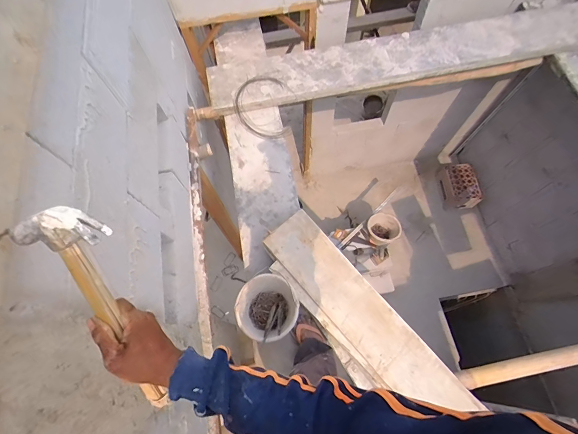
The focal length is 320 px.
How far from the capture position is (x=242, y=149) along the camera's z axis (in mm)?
1754

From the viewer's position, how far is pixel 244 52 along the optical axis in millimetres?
2050

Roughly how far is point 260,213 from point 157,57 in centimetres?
80.7

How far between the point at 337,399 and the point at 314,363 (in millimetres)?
608

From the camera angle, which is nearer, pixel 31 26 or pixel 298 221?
pixel 31 26

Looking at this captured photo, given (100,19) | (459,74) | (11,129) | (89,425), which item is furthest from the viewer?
(459,74)

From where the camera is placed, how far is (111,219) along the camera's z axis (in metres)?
0.714

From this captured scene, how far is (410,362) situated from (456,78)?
5.966ft

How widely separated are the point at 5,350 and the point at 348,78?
6.259 ft

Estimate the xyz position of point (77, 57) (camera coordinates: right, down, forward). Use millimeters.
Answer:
(-464, -350, 700)

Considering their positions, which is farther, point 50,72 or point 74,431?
point 50,72

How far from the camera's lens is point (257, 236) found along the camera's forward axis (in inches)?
60.66

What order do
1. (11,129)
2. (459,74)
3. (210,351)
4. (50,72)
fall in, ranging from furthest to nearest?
1. (459,74)
2. (210,351)
3. (50,72)
4. (11,129)

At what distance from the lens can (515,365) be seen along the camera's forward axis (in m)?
1.467

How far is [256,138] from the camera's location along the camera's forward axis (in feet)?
5.903

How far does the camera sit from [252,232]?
1.541 meters

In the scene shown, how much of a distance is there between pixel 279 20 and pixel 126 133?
5.141 feet

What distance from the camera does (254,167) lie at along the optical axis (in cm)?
170.5

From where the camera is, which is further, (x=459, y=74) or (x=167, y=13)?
(x=459, y=74)

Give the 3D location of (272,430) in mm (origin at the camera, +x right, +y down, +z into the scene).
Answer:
(-20, 260, 388)

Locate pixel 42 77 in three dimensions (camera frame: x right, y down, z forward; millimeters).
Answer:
(-419, -237, 542)

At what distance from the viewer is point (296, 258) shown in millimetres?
1389

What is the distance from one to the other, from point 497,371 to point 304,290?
0.977 metres
